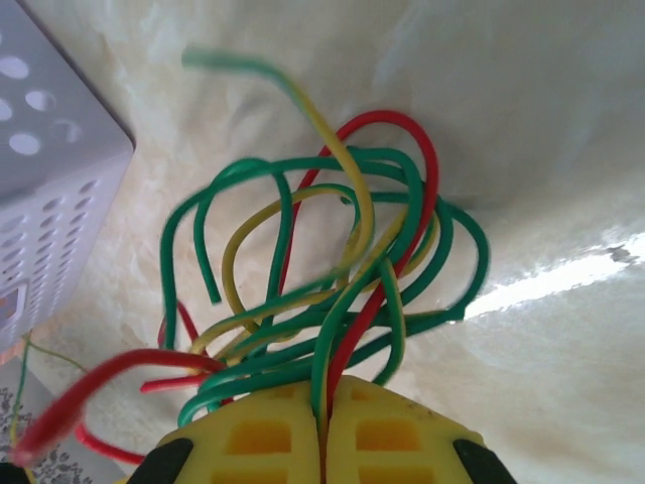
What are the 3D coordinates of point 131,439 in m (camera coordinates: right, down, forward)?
(-0.247, 0.249, 0.508)

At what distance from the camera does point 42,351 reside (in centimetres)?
52.4

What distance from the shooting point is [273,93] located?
0.119m

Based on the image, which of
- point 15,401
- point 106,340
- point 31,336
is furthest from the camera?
point 15,401

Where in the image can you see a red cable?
[348, 343]

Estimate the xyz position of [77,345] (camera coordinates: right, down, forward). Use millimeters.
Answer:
(-252, 102, 403)

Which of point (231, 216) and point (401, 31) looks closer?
point (401, 31)

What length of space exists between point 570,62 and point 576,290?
55mm

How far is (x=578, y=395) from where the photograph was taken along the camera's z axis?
11.5 cm

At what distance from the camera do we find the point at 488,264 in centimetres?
10.6

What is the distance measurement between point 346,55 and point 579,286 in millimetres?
83

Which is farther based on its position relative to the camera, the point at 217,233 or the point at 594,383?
the point at 217,233

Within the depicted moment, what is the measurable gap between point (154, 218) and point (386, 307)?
0.147 metres

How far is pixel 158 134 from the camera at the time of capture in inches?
6.19

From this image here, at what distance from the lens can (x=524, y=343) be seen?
11.6 cm

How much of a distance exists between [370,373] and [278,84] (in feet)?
0.376

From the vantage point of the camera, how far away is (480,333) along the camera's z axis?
0.123 m

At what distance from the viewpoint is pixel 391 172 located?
0.102 meters
